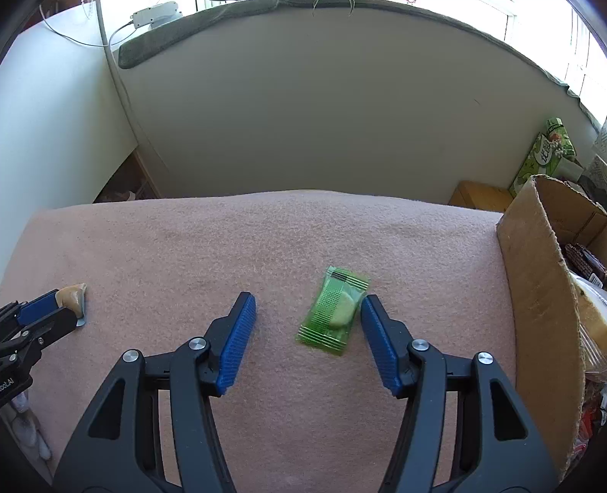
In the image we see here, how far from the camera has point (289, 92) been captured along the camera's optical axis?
420 millimetres

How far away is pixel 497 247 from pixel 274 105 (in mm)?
486

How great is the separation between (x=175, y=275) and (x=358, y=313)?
0.117m

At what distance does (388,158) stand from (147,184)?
0.746 m

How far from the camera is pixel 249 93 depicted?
1.387ft

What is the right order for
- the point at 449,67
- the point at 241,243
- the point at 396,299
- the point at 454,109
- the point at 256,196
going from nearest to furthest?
the point at 396,299 → the point at 241,243 → the point at 256,196 → the point at 449,67 → the point at 454,109

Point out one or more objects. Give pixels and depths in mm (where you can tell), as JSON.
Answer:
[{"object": "green packet", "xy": [331, 308], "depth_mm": 119}, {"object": "cardboard box", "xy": [541, 303]}]

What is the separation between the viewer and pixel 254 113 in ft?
1.513

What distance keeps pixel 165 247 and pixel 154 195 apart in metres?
0.699

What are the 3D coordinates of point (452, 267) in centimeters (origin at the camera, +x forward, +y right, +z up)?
(13.2, 9.8, -1.5)

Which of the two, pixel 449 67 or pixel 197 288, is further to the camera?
pixel 449 67

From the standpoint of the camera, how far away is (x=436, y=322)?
0.373 ft

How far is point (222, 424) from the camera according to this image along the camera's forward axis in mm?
89

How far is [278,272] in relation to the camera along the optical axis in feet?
0.452

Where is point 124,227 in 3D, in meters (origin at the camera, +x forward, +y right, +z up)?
(0.167, -0.161, 0.015)

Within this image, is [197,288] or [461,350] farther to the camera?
[197,288]

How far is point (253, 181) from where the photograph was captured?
2.066 feet

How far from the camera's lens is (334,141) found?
20.26 inches
